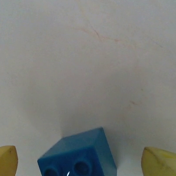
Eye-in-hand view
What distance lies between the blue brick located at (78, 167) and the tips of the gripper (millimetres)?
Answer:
13 millimetres
